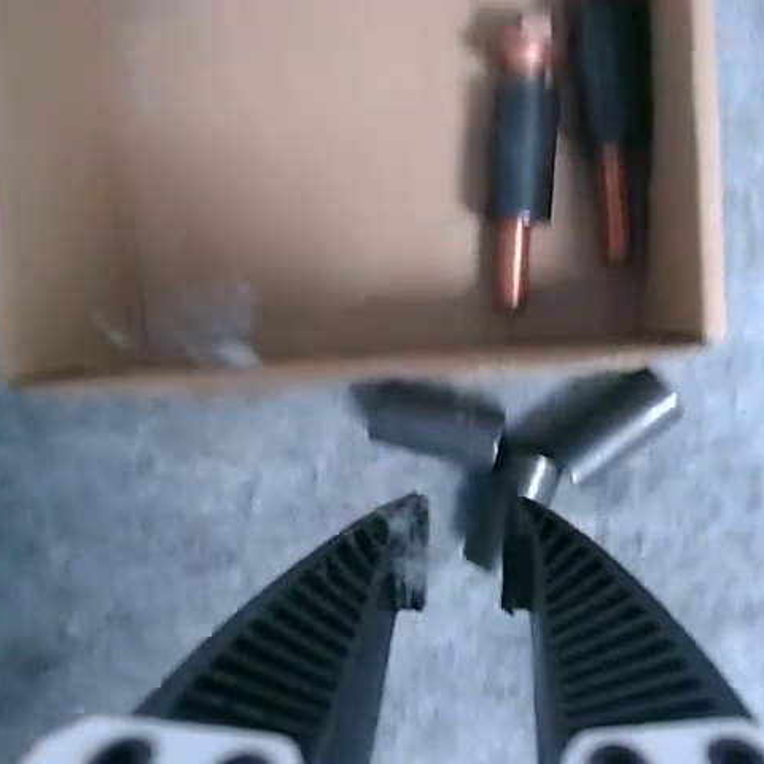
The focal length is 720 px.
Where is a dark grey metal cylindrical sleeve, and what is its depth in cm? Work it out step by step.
Pixel: (637, 406)
Edge pixels: (558, 465), (665, 385)
Apparent span = √((665 − 558)² + (465 − 385)²) = 134 px
True span ≈ 3.4 cm
Depth = focal length × true span / apparent span = 720 × 3.4 / 134 = 18.3 cm
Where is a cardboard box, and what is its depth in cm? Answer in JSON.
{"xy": [280, 150], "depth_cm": 20.0}
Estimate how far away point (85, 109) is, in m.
0.182
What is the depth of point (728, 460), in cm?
19.8
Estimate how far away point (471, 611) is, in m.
0.204
